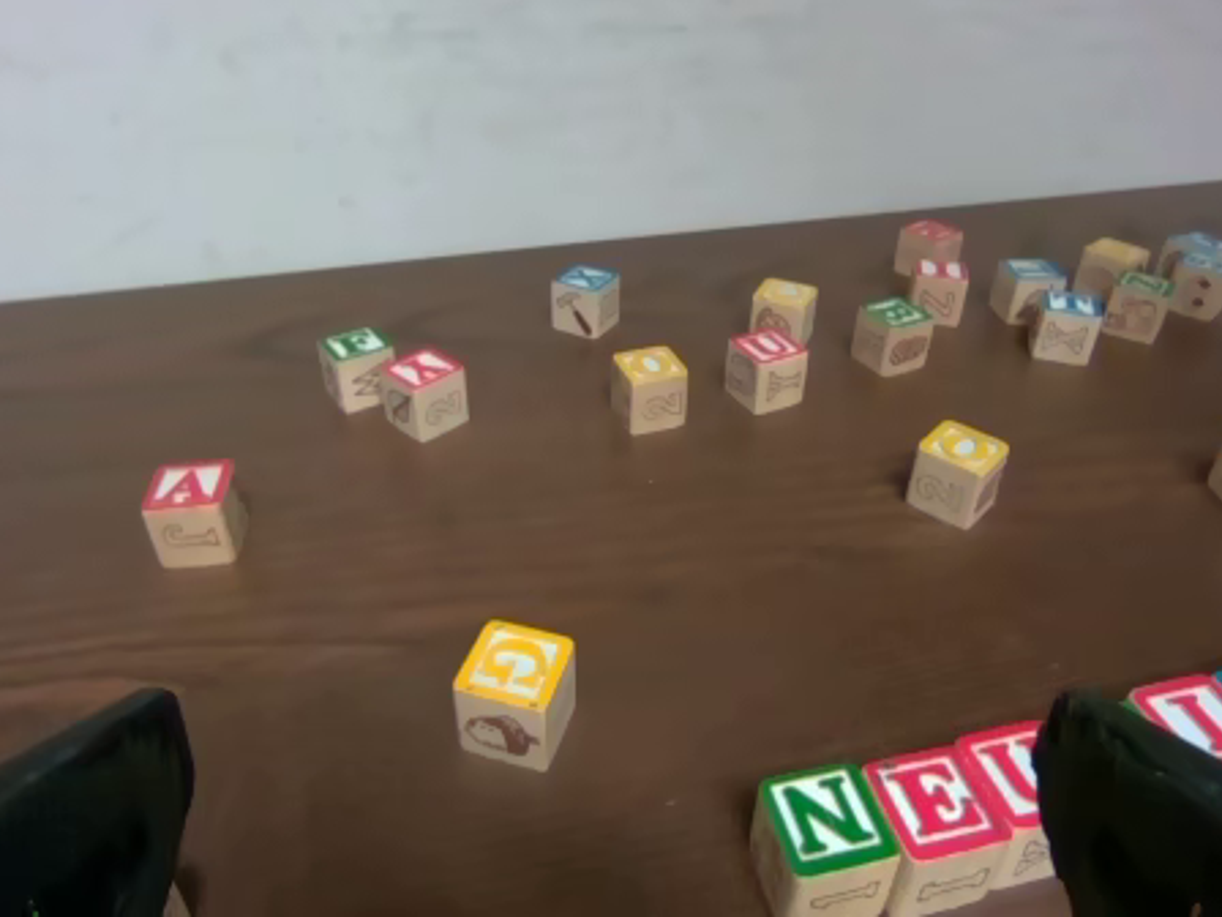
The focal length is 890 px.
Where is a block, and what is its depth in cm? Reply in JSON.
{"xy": [519, 672], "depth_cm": 27.3}
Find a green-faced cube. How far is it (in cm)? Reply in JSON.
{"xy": [355, 353], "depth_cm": 44.0}
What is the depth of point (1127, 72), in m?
0.679
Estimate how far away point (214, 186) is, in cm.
55.7
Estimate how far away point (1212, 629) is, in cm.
32.8
